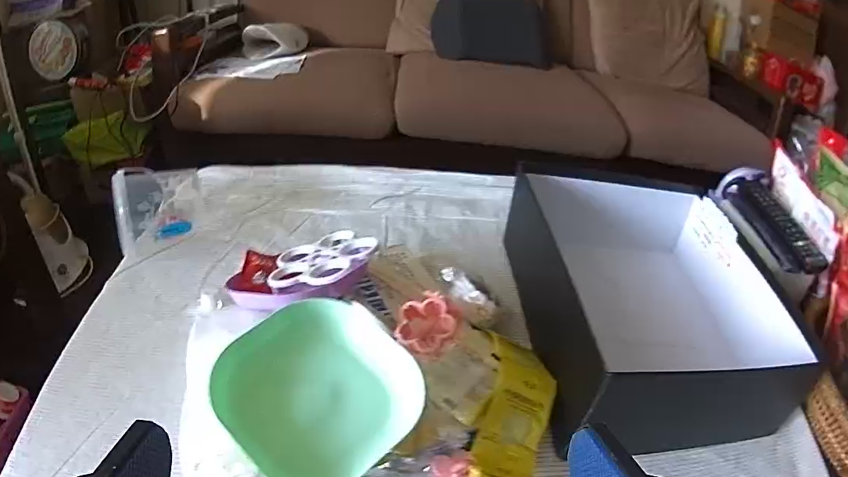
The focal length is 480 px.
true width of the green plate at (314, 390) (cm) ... 12.9
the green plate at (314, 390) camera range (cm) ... 33.1
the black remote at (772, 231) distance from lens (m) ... 0.461
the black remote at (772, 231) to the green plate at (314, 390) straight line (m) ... 0.609
